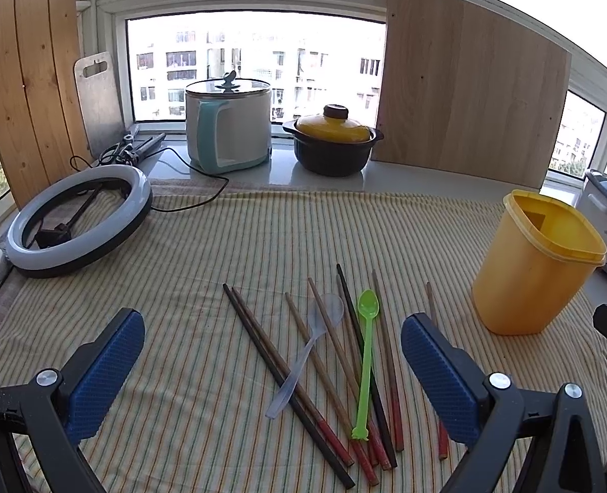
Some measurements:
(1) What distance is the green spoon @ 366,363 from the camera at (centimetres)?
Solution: Roughly 26.8 cm from the viewpoint.
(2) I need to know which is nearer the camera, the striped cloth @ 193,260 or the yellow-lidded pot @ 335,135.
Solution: The striped cloth.
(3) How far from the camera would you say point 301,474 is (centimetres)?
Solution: 19.5 cm from the camera.
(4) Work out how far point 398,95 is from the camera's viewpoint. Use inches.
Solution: Approximately 22.8 in.
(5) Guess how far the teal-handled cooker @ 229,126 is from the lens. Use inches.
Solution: 19.1 in, roughly.
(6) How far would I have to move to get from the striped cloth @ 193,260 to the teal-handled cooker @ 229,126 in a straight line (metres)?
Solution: 0.251 m or so.
